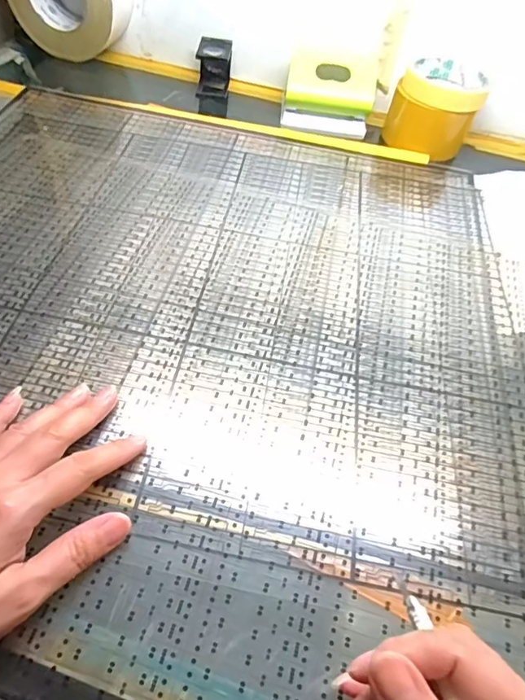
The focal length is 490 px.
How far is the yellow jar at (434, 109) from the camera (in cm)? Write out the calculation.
Edges: (452, 58), (419, 153)
Physical size ~ 11.2 cm
Apparent size = sqrt((452 - 419)**2 + (153 - 58)**2) = 101 px
Depth = focal length * physical size / apparent size = 490 * 11.2 / 101 = 54.3 cm
